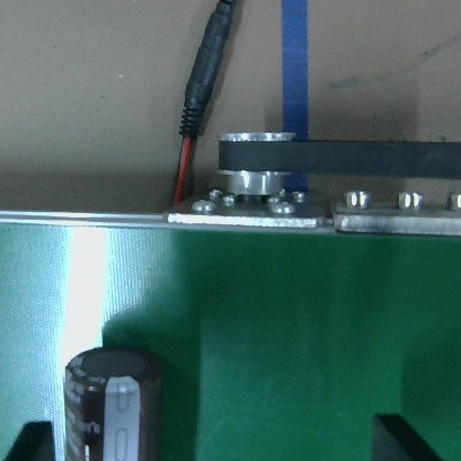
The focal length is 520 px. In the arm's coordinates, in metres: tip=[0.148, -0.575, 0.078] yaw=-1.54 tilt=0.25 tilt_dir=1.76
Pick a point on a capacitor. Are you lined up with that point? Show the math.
Capacitor: at (114, 384)
Spot straight below the gripper: (215, 411)
Gap right in the picture ~ -0.025 m
Gap up in the picture ~ 0.018 m
Picture right, in the arm's axes = (cos(yaw), sin(yaw)) = (cos(-1.54), sin(-1.54)) = (0.031, -1.000)
Picture up, in the arm's axes = (-sin(yaw), cos(yaw)) = (1.000, 0.031)
Move = gap right * picture right + gap up * picture up = -0.025 * (0.031, -1.000) + 0.018 * (1.000, 0.031) = (0.017, 0.026) m
Target = tip + move = (0.148, -0.575) + (0.017, 0.026) = (0.165, -0.549) m
Distance to move = sqrt(0.017**2 + 0.026**2) = 0.031 m
Lined up (within 0.02 m)? 0.031 >= 0.02, so no
